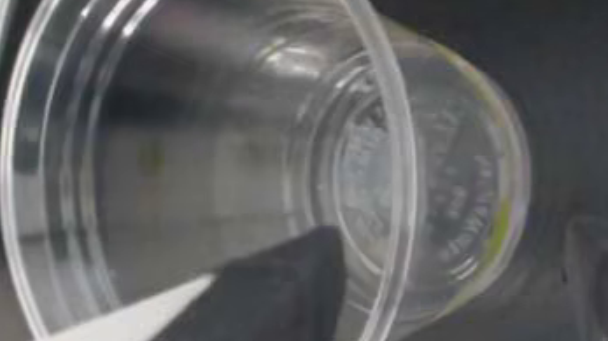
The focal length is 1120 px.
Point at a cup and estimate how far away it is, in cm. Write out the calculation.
Location: (216, 100)
Endpoints: (13, 77), (517, 237)
Size in pixels = sqrt((517 - 13)^2 + (237 - 77)^2) = 529 px
True size ≈ 10.3 cm
Distance from the camera = focal length * true size / size in pixels = 1120 * 10.3 / 529 = 21.8 cm
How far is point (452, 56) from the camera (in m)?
0.235
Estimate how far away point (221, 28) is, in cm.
22.0
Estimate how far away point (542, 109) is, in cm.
22.5
